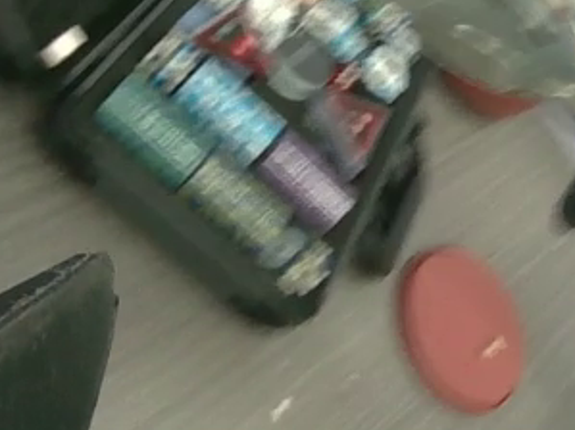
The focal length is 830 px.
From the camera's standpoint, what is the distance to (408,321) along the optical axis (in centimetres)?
65.9

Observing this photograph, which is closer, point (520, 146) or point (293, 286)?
point (293, 286)

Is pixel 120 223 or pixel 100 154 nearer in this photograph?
pixel 100 154

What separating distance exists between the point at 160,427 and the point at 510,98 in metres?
0.469

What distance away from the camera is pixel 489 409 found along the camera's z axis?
27.04 inches

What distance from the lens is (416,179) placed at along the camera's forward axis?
70.1 centimetres

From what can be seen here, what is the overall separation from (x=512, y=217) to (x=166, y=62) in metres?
0.409

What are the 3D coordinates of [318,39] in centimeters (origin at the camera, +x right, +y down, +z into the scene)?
(2.5, -13.6, 63.9)

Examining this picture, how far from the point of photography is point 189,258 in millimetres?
550

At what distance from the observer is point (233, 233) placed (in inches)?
21.10

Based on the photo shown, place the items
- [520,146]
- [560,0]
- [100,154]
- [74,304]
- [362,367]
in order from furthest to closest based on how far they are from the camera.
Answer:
[520,146] > [362,367] > [100,154] > [560,0] > [74,304]

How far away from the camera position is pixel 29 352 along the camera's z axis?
0.384ft

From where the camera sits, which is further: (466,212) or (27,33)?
(466,212)

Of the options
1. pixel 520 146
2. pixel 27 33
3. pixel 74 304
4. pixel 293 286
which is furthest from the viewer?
pixel 520 146

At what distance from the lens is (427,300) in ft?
2.220

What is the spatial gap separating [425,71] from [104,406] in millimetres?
391

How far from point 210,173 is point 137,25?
0.365 ft

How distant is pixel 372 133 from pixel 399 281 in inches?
4.90

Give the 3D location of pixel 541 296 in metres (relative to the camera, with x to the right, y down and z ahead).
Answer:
(0.244, 0.078, 0.782)

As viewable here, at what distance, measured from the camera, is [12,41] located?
0.463m

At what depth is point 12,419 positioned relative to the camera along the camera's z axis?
11.2 centimetres

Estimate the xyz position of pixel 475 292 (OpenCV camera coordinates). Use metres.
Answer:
(0.164, 0.067, 0.712)

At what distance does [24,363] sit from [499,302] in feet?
2.139
